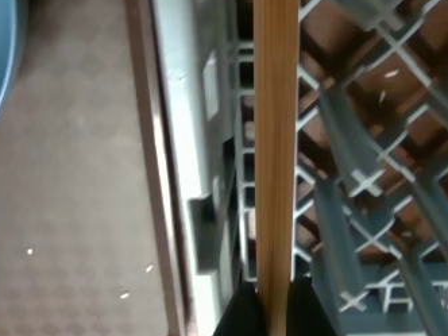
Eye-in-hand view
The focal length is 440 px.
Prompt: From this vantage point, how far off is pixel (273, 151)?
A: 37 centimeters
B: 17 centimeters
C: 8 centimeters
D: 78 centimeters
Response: C

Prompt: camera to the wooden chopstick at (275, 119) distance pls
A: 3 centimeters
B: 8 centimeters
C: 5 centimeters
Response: B

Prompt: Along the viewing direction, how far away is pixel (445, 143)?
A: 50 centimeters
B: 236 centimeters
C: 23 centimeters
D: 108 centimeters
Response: C

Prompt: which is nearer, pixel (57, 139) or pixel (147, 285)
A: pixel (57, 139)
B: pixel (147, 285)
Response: A

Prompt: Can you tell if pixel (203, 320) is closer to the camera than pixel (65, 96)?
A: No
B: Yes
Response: B

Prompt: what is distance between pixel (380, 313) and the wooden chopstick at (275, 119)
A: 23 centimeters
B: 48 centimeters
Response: A

